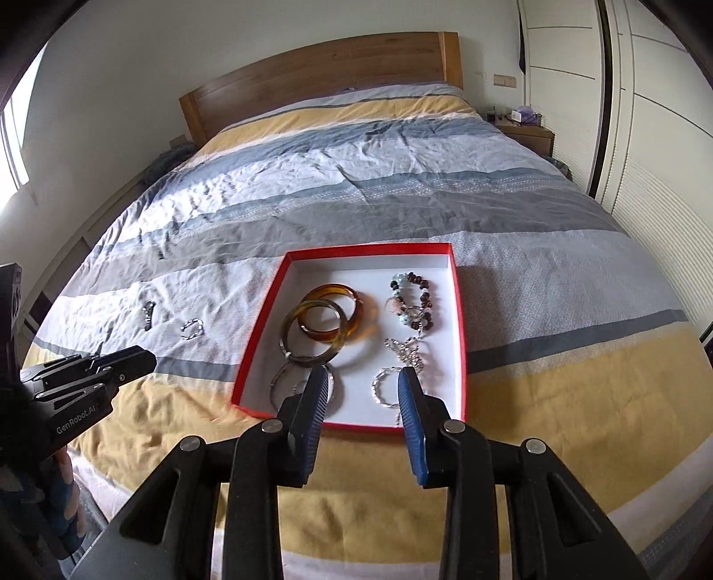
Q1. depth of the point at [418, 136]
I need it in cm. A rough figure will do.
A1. 76

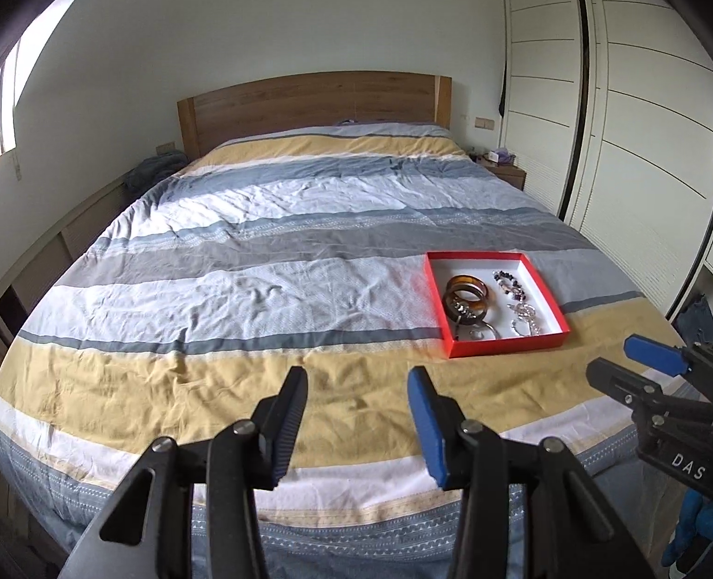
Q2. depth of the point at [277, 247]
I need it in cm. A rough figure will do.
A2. 59

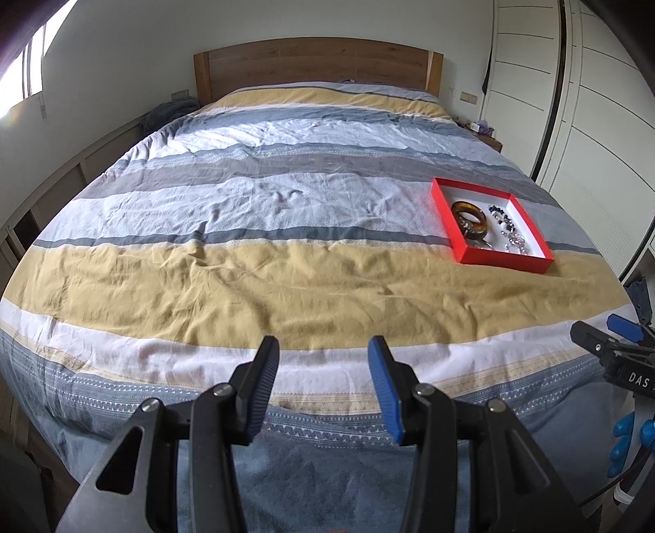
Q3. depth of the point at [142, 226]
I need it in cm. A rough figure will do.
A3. 37

